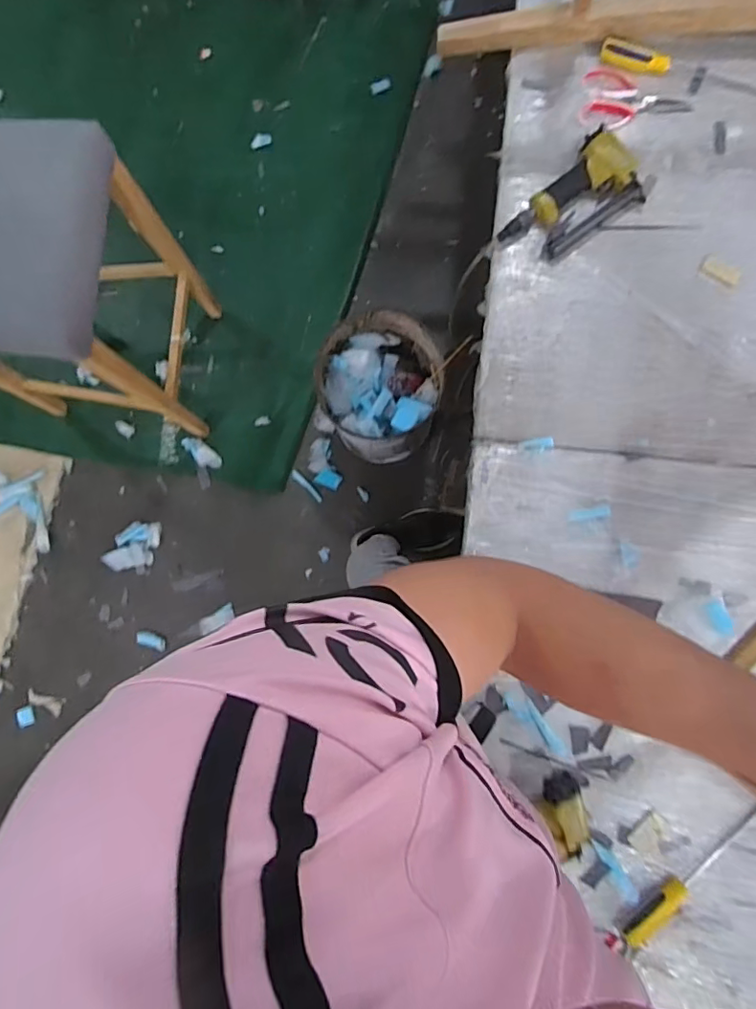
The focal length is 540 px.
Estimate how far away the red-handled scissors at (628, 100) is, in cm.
90.5
